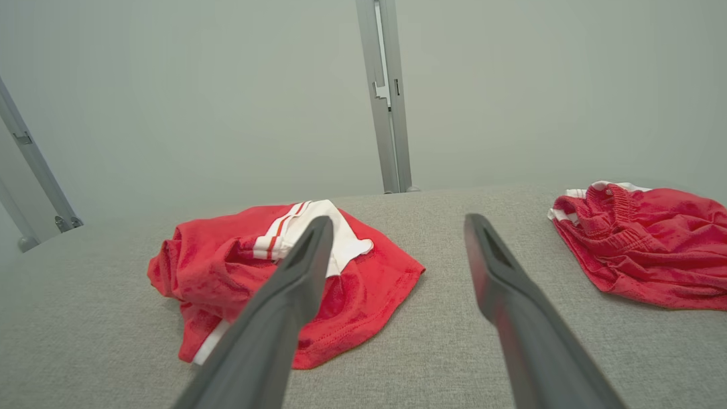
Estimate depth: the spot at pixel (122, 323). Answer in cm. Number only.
31.3
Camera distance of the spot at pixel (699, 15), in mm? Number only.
527
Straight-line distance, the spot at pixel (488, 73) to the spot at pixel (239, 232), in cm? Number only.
56.9
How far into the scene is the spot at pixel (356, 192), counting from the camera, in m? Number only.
0.782
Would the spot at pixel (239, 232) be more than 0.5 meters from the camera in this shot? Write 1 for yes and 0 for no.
0
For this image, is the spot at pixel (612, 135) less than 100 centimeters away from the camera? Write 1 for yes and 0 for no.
1
